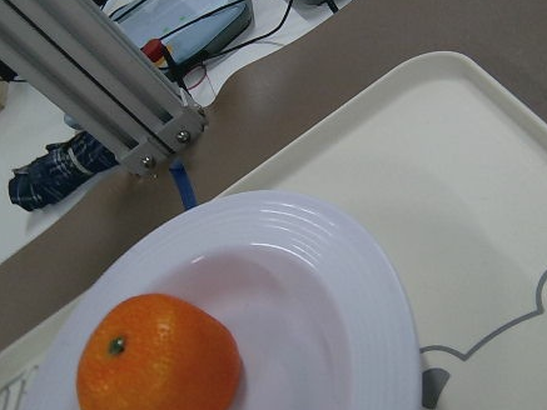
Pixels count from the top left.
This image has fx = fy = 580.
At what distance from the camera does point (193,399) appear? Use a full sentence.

The depth of point (193,399) is 0.256 metres.

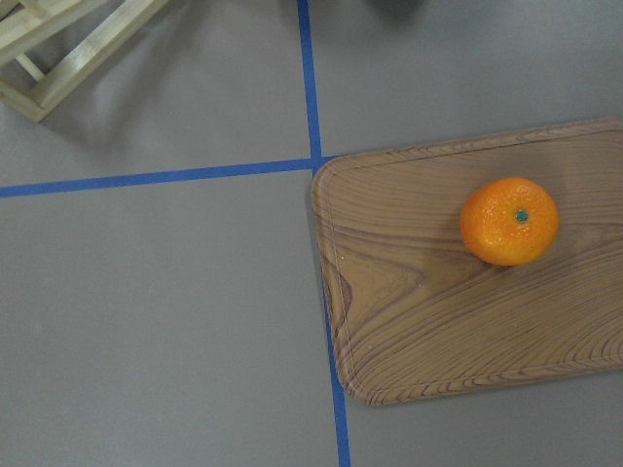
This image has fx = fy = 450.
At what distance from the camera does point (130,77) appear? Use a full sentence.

The depth of point (130,77) is 0.423 metres.

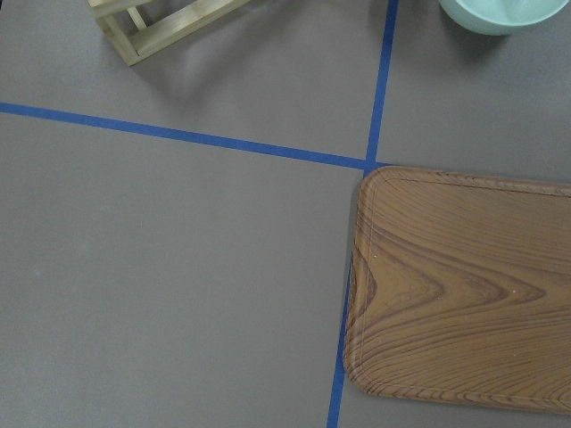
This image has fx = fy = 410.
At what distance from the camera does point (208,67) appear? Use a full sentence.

The depth of point (208,67) is 0.421 metres.

